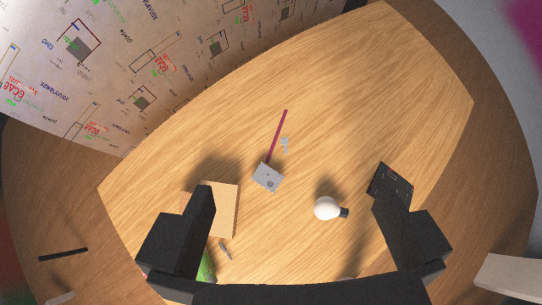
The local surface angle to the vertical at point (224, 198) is 90°.
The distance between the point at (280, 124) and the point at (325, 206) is 23 centimetres.
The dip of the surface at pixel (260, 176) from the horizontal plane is 0°.
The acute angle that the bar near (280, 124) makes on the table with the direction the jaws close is 71°.
